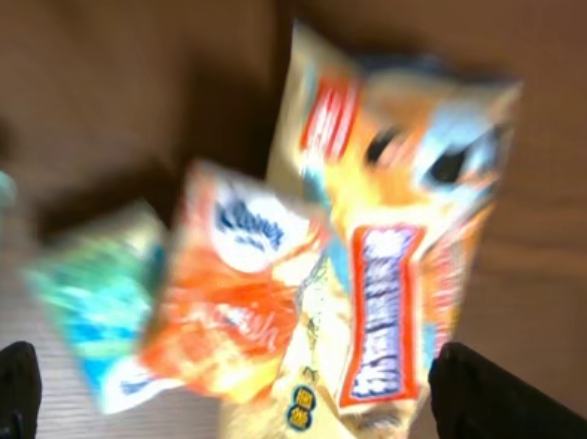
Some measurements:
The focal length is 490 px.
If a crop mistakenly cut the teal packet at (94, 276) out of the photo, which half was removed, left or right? left
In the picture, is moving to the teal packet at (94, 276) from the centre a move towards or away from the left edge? towards
